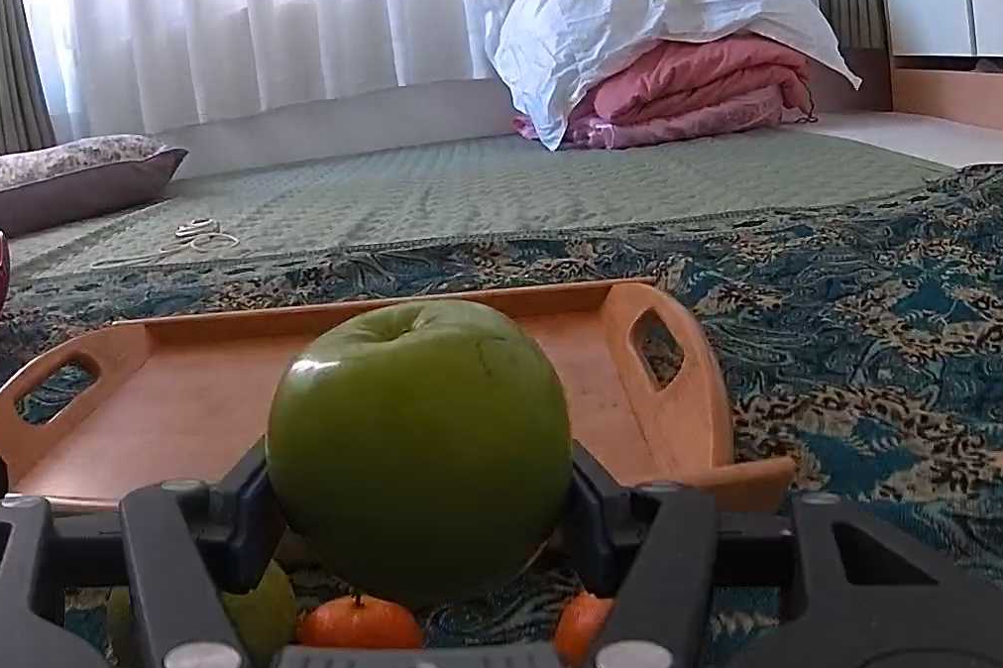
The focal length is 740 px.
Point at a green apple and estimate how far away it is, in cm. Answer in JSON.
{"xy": [421, 443], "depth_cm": 10.5}
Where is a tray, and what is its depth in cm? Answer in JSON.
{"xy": [193, 393], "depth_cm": 41.8}
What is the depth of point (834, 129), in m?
1.30
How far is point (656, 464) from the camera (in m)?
0.29
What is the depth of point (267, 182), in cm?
152.6
